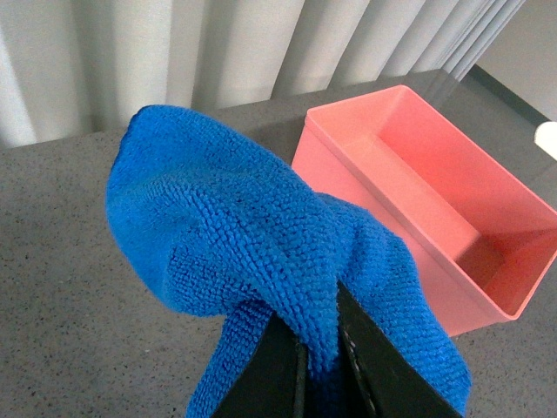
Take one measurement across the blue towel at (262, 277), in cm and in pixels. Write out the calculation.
True span ≈ 8.0 cm
Opposite edges: (179, 311), (384, 228)
Apparent span = √((384 − 179)² + (311 − 228)²) = 221 px
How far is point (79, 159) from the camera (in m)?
0.429
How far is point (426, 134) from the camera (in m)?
0.594
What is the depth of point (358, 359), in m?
0.065
